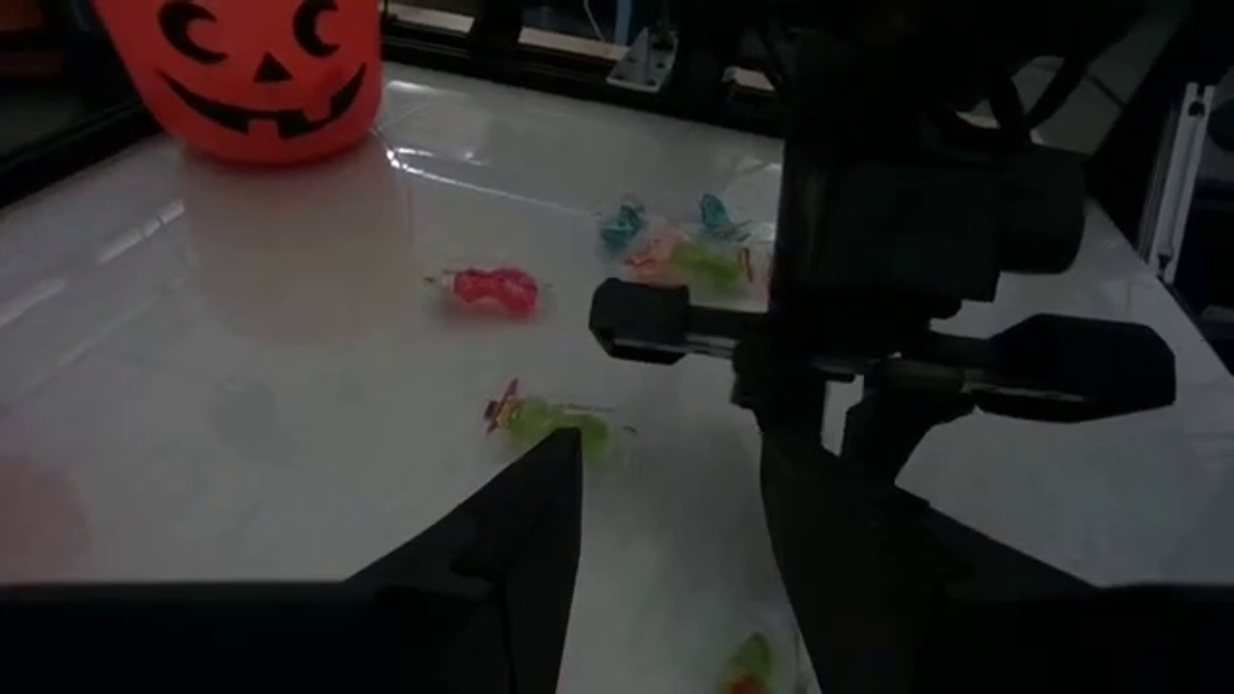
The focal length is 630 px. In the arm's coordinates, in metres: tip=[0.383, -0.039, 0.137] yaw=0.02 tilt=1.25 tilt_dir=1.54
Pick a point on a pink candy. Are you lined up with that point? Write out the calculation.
Pink candy: at (490, 290)
Going straight down, the gripper lands: below the picture
Offset right in the picture ≈ -0.065 m
Offset up in the picture ≈ 0.209 m
Picture right, in the arm's axes = (cos(yaw), sin(yaw)) = (cos(0.02), sin(0.02)) = (1.000, 0.020)
Picture up, in the arm's axes = (-sin(yaw), cos(yaw)) = (-0.020, 1.000)
Move = offset right × picture right + offset up × picture up = -0.065 × (1.000, 0.020) + 0.209 × (-0.020, 1.000) = (-0.069, 0.208) m
Goal = tip + move = (0.383, -0.039) + (-0.069, 0.208) = (0.314, 0.169) m
Distance to move = √((-0.069)² + 0.208²) = 0.219 m
Lined up (within 0.02 m)? 0.219 ≥ 0.02, so no
